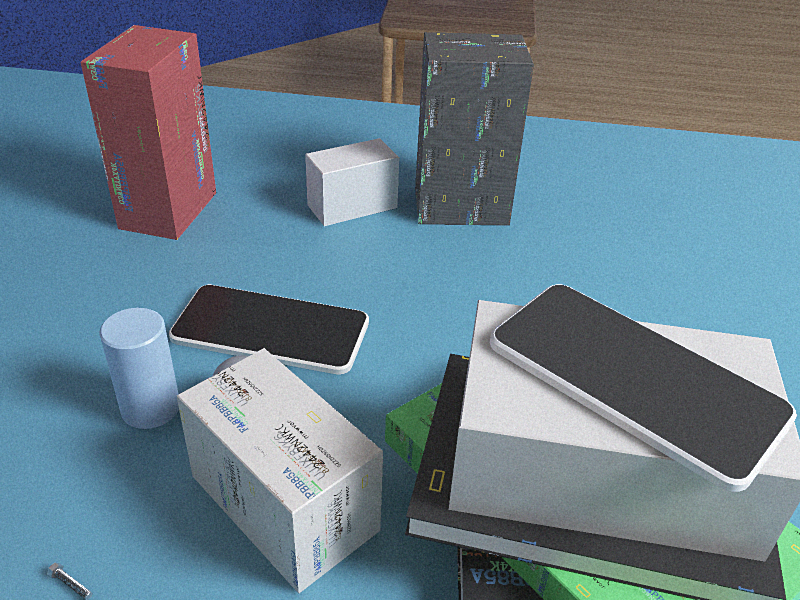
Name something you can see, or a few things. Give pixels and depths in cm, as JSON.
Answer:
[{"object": "box", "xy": [152, 129], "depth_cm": 67.9}]

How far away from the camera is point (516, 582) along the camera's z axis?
45.5 centimetres

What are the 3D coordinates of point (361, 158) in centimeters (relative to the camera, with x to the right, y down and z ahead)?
(-3.7, -13.6, 76.5)

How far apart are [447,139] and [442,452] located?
13.84 inches

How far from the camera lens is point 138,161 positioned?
704mm

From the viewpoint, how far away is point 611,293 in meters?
0.712

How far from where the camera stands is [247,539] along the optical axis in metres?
0.503

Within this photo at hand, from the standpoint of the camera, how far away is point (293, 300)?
675mm

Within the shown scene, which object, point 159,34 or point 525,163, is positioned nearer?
point 159,34

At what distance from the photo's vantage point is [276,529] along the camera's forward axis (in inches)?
17.90

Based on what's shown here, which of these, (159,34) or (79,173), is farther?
(79,173)

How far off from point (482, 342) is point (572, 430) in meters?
0.075

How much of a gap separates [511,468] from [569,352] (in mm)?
70

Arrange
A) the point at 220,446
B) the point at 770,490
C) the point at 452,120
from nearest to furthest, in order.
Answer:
1. the point at 770,490
2. the point at 220,446
3. the point at 452,120

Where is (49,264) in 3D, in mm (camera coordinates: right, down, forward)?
(-315, -32, 715)

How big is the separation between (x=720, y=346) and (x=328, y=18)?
312.8cm

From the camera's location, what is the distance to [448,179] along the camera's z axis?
75.5cm

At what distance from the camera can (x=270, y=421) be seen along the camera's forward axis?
47.4cm
